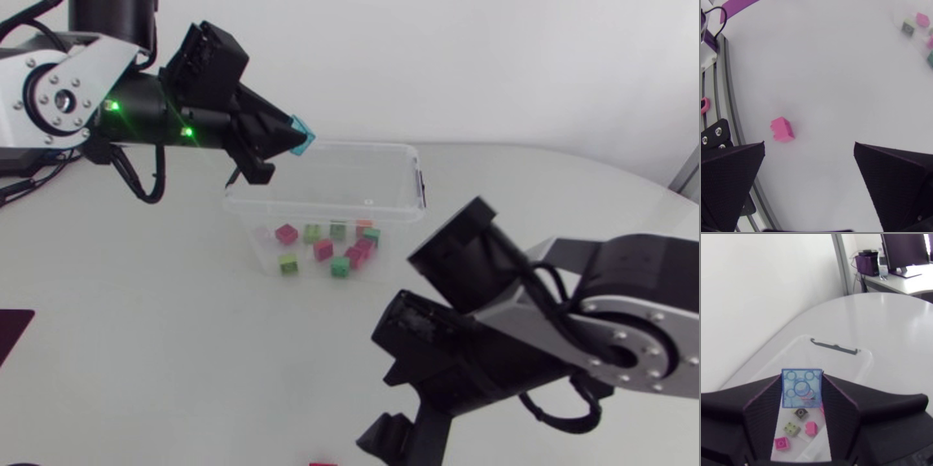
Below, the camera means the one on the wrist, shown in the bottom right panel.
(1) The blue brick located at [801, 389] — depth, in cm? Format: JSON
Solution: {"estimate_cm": 10.5}
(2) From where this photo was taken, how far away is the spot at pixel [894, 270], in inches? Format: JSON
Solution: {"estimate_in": 47.5}
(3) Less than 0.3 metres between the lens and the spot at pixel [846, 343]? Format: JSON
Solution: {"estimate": false}
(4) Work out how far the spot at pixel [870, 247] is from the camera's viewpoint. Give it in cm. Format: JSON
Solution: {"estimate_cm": 165.5}
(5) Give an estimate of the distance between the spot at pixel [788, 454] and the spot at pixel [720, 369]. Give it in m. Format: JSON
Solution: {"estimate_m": 0.439}
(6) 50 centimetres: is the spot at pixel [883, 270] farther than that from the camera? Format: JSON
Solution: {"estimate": true}
